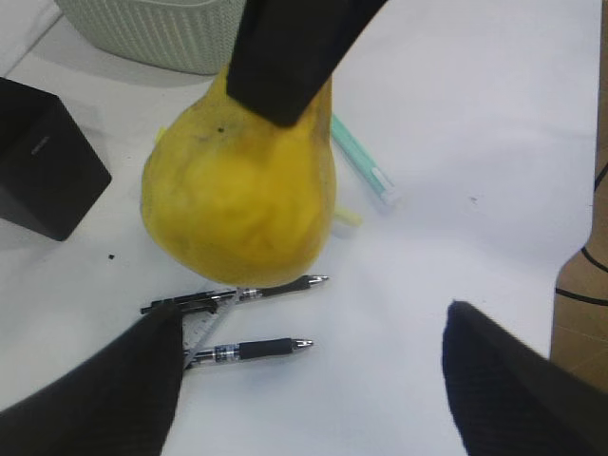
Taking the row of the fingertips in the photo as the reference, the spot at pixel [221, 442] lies below it.
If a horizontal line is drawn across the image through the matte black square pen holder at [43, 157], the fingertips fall below it.
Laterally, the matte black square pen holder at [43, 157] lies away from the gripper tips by 7.7in left.
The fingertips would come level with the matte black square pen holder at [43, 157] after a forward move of 9.2in.
